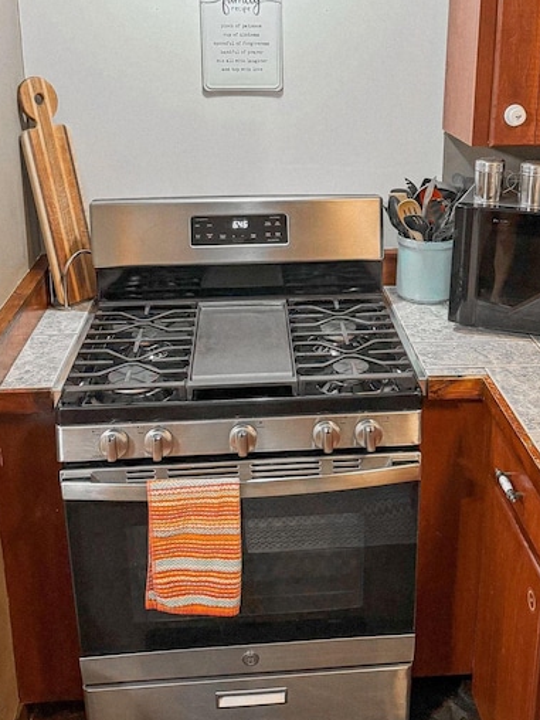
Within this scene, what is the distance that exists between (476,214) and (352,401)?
0.50 metres

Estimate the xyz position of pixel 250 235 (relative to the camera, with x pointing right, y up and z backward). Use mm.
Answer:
(-49, 312, -2134)

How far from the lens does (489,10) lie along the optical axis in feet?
5.82

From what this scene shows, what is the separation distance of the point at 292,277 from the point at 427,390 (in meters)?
0.59

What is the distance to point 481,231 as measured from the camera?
6.02 ft

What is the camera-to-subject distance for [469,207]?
71.9 inches

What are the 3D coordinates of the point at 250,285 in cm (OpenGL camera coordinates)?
(-5, 19, -218)

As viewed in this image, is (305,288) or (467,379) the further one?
(305,288)

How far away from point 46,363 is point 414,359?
0.78 meters

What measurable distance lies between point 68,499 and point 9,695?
1.67 feet

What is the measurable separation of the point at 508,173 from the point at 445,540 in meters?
0.89

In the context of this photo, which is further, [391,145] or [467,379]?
[391,145]

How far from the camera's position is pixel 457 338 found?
192 centimetres

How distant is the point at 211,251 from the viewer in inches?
84.1

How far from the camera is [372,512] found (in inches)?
71.1

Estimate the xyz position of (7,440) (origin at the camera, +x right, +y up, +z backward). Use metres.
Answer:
(-0.53, -0.16, -1.80)

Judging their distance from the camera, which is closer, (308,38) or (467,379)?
(467,379)

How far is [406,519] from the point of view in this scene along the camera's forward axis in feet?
5.97

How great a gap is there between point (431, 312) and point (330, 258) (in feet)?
0.95

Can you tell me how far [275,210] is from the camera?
6.97 feet

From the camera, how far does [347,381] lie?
176 cm
